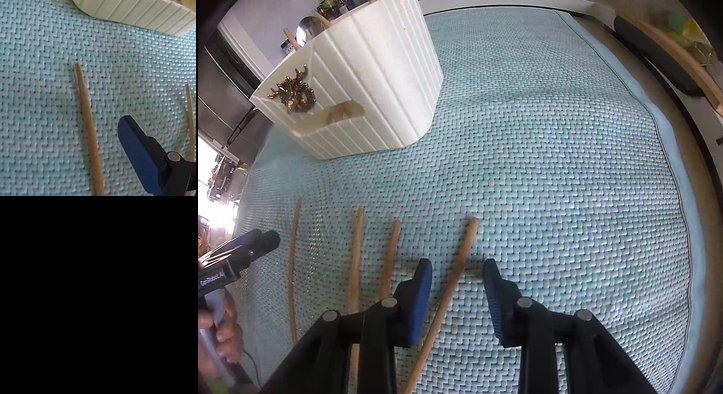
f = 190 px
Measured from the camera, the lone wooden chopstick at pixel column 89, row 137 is 140 mm away.
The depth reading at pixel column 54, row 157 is 128 mm.
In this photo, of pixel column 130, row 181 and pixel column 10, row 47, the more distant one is pixel column 130, row 181.
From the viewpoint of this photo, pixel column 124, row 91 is 162 mm away.
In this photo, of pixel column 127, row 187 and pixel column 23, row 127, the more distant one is pixel column 127, row 187.
